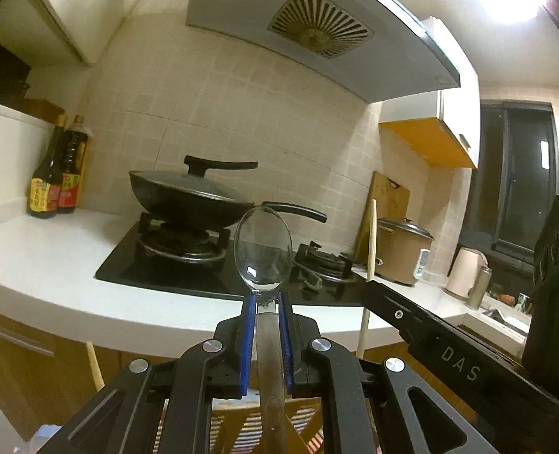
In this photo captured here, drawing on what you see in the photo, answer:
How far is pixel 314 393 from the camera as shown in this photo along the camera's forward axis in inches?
2.52

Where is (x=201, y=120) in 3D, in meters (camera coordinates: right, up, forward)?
(-0.262, 0.372, 0.736)

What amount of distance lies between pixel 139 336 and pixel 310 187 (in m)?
0.841

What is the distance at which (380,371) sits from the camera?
64mm

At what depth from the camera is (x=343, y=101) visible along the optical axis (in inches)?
37.15

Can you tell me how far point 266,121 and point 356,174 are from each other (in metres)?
0.477

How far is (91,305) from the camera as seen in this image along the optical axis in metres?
0.209

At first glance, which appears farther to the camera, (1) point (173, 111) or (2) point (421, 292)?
(2) point (421, 292)

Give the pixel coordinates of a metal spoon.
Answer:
[263,248]

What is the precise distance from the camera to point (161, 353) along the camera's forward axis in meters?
0.239

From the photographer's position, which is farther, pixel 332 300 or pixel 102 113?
pixel 102 113

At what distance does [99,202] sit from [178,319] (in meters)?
0.648

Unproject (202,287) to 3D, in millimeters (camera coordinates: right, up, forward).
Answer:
(-124, -98, 364)

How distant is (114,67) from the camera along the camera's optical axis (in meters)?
0.551

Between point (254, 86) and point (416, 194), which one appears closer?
point (254, 86)

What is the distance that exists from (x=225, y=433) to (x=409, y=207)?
1405mm

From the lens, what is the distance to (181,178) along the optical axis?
1.506 ft

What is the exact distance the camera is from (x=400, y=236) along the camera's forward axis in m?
0.844
